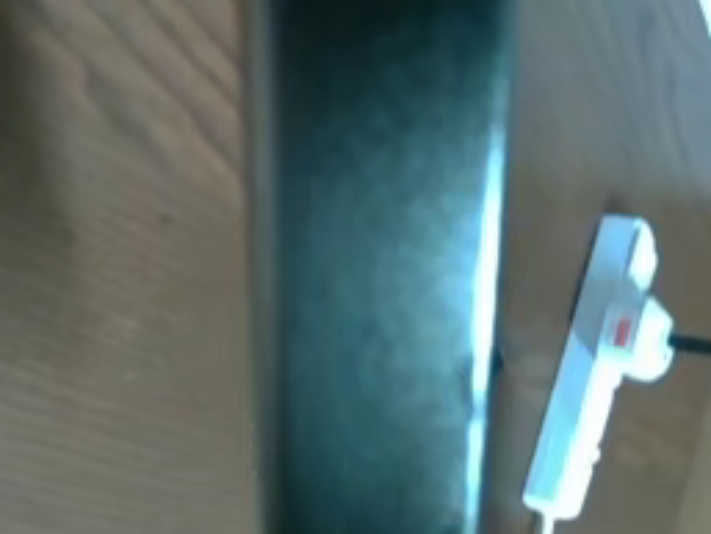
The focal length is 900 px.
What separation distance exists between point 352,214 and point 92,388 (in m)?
0.25

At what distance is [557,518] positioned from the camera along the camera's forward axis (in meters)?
0.59

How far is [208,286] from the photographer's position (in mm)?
318

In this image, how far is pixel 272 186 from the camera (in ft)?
0.15

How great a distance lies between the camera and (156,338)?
0.30 metres

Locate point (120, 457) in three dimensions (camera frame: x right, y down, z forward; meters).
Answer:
(-0.078, 0.063, 0.294)

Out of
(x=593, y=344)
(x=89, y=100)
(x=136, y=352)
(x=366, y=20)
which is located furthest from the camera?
(x=593, y=344)

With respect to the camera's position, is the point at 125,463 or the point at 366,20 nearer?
the point at 366,20

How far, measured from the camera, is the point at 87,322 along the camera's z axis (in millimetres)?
277

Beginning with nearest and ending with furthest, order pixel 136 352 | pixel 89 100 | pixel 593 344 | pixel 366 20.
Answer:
pixel 366 20 → pixel 89 100 → pixel 136 352 → pixel 593 344

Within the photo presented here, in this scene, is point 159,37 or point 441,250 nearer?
point 441,250

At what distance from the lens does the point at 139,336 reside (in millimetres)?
295

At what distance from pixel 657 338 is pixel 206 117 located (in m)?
0.38

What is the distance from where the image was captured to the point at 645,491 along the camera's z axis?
82.2 cm

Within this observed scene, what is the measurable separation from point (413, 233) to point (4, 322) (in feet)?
0.76

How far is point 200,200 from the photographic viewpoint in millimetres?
309

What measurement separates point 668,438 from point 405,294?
0.88 m

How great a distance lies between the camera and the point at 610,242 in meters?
0.60

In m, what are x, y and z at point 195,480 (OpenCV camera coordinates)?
(-0.059, 0.079, 0.326)

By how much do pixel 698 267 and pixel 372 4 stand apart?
0.87 m

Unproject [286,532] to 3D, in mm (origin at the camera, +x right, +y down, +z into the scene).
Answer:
(-4, 15, 51)

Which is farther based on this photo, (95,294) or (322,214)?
(95,294)

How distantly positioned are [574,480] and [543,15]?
0.968 ft
